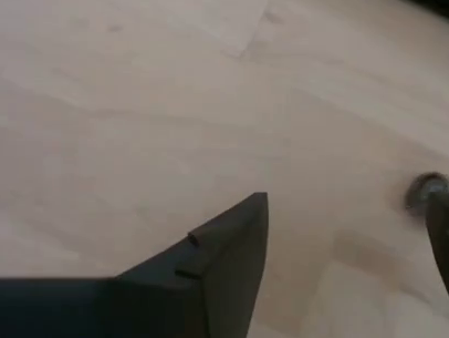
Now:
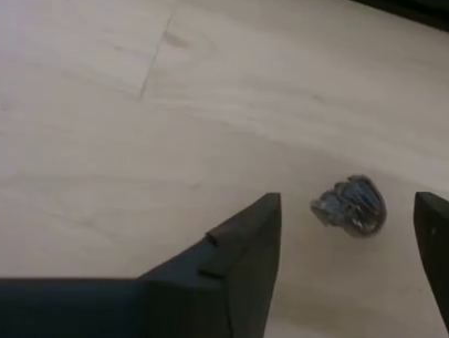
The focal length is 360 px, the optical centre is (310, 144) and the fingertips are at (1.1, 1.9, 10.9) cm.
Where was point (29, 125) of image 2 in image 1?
[147, 72]
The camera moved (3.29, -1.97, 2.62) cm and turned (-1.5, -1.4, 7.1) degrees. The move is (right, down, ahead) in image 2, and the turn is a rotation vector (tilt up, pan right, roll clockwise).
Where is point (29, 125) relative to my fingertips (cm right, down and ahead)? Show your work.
Same point in image 1: (147, 72)
Lens distortion: small
Without the rotation = (147, 72) rotated by (1.5, 1.4, -7.1) degrees = (149, 83)
Shift in x = 149 - 29 = 120 px
Pixels from centre = 149 - 310 = -161 px
Depth = (focal length · move right - pixels from centre · move ahead) / shift = (360 · 3.29 - (-161) · 2.62) / 120 = (1184.4 - (-421.82)) / 120 = 1606.22 / 120 = 13.4 cm
Right of the camera = (x - centre x) · depth / focal length = (29 - 310) · 13.4 / 360 = -10.5 cm
Down from the camera = (y - centre y) · depth / focal length = (125 - 144) · 13.4 / 360 = -0.7 cm
Offset = (right, down, depth) - fingertips = (-10.5, -0.7, 13.4) - (1.1, 1.9, 10.9) = (-11.6, -2.6, 2.5) cm
Between the fingers? no
